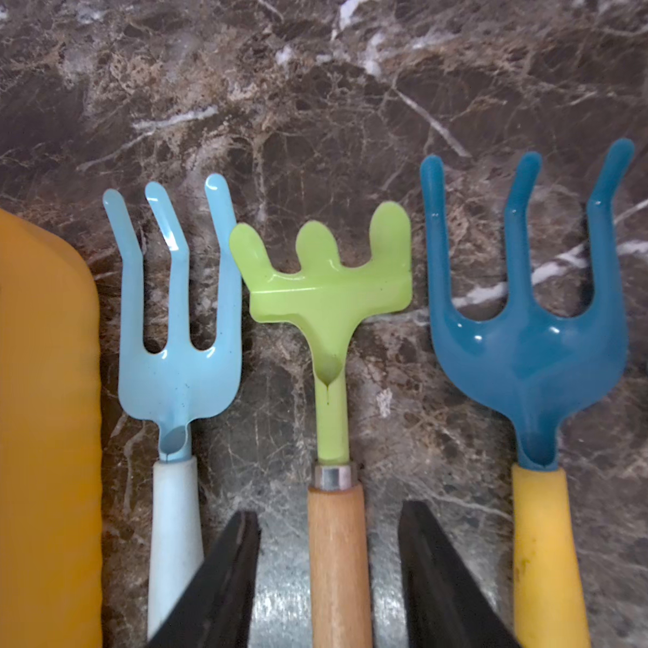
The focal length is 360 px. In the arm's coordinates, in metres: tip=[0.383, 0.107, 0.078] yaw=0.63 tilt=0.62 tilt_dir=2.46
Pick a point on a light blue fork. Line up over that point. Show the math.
Light blue fork: at (177, 385)
Spot straight below the gripper: (342, 482)
Gap right in the image: about -0.076 m
Gap up in the image: about 0.033 m
Image right, in the arm's axes = (cos(yaw), sin(yaw)) = (cos(0.63), sin(0.63)) = (0.808, 0.589)
Image up, in the arm's axes = (-sin(yaw), cos(yaw)) = (-0.589, 0.808)
Move = gap right * image right + gap up * image up = -0.076 * (0.808, 0.589) + 0.033 * (-0.589, 0.808) = (-0.081, -0.018) m
New position = tip + move = (0.383, 0.107) + (-0.081, -0.018) = (0.302, 0.089) m
Distance to move = sqrt((-0.081)^2 + (-0.018)^2) = 0.083 m
Already lined up (within 0.02 m)? 0.083 >= 0.02, so no
